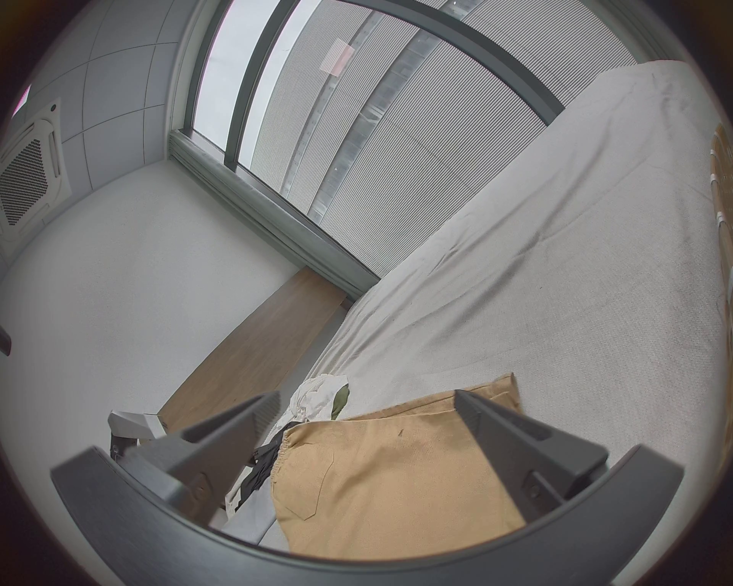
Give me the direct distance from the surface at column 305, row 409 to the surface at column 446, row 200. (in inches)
43.3

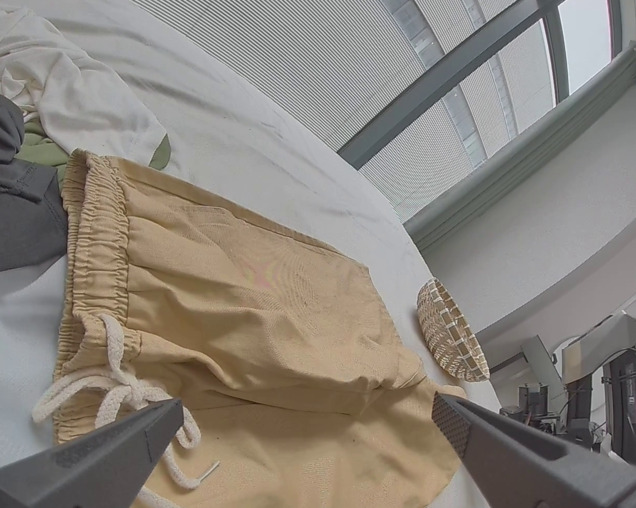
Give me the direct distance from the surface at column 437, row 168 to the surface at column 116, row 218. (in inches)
72.0

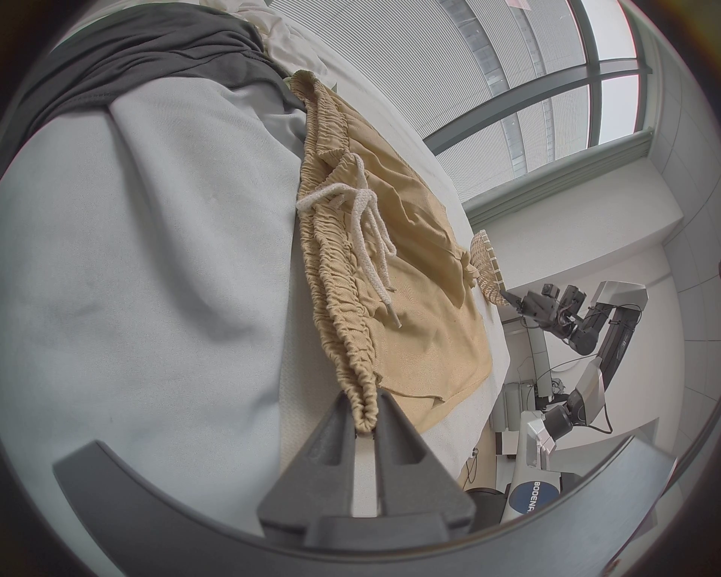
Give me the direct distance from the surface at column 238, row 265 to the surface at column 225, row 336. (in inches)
1.2

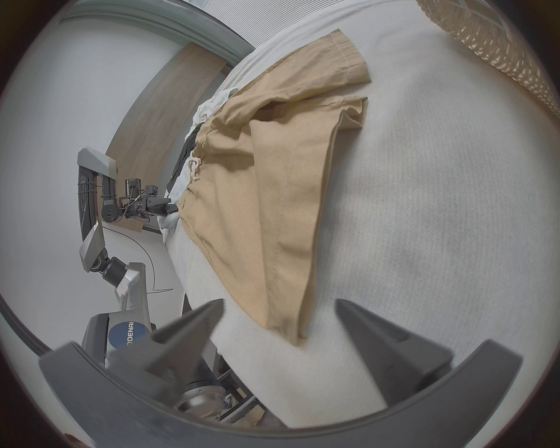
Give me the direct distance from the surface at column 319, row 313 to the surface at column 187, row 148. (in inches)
25.2

